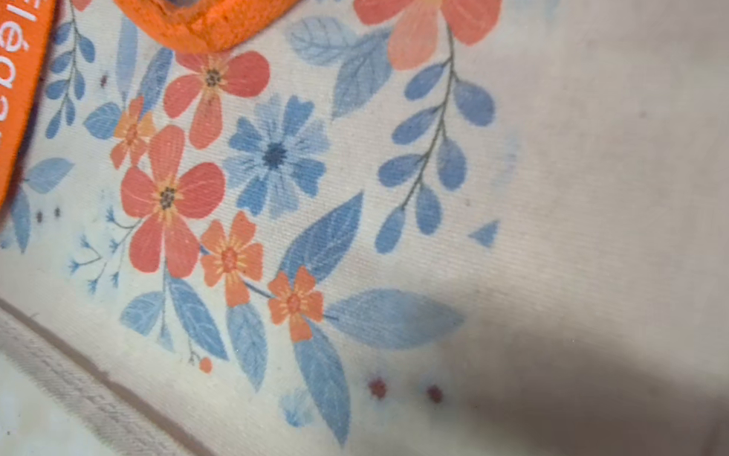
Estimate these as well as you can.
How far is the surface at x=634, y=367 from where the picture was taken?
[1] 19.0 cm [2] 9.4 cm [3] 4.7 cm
2
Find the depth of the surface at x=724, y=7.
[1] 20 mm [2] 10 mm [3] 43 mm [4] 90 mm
4
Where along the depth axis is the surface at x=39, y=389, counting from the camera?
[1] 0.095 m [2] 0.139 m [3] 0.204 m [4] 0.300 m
3
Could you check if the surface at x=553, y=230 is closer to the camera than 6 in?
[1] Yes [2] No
1
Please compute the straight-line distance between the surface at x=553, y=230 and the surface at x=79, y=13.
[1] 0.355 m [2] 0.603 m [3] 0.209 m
3
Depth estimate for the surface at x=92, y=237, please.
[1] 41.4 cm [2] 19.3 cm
2
